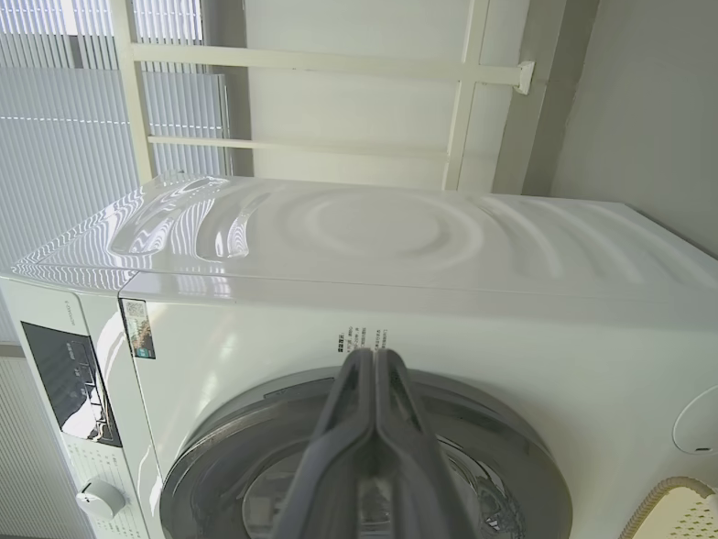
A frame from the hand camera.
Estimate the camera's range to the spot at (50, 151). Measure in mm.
around 1201 mm
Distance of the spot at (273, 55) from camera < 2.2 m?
yep
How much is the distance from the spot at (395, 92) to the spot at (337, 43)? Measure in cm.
around 17.5 cm
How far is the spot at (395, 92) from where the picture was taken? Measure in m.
around 1.090 m
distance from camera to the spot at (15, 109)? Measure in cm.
around 116.0 cm
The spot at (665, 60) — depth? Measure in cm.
around 67.8 cm
